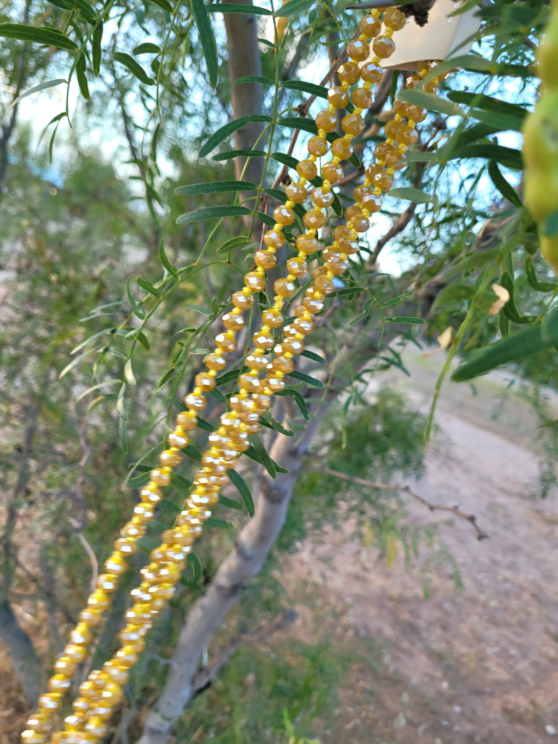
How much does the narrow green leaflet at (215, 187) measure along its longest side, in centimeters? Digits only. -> 3.6
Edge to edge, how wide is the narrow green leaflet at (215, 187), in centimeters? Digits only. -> 0.5
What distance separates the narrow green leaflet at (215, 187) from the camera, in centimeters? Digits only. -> 24.1
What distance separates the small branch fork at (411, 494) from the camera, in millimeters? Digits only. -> 531
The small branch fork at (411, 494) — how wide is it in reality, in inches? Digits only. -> 0.2
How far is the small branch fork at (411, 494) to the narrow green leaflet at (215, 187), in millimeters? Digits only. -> 385
